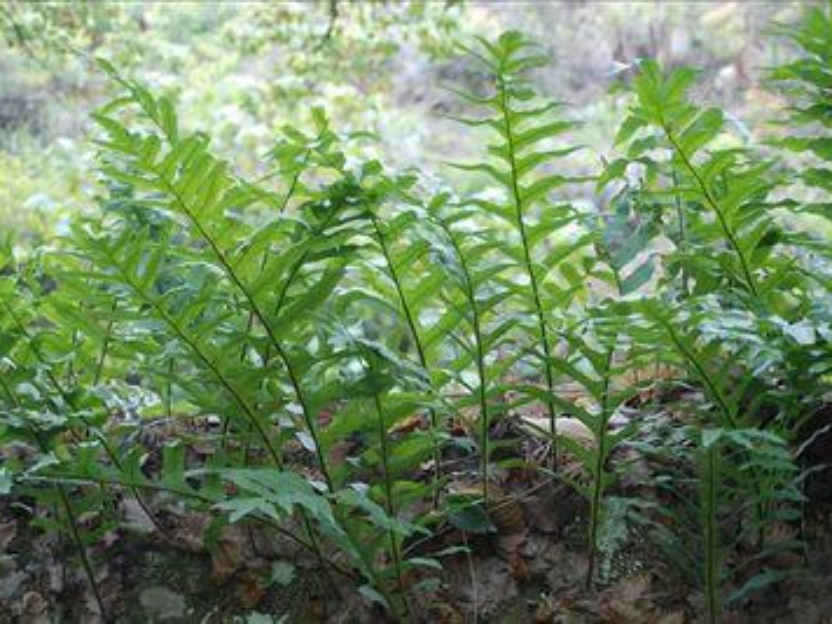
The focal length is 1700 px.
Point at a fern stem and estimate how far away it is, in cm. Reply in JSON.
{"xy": [527, 262], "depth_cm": 185.2}
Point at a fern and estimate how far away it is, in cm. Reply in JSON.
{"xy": [527, 192], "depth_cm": 183.7}
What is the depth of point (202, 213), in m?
1.764
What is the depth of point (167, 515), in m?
2.092
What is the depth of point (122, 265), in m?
1.761
